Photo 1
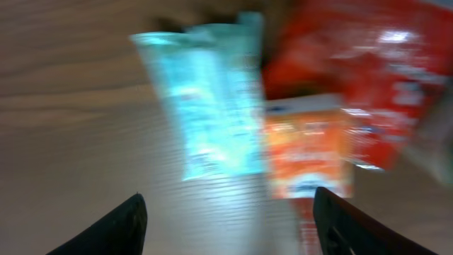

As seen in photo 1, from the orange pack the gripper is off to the left.
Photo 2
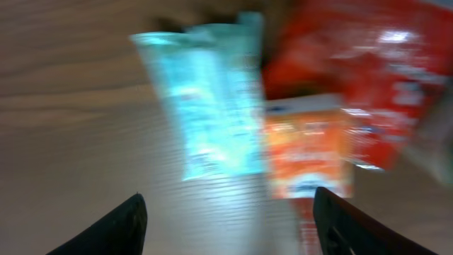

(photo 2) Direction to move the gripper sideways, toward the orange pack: right.
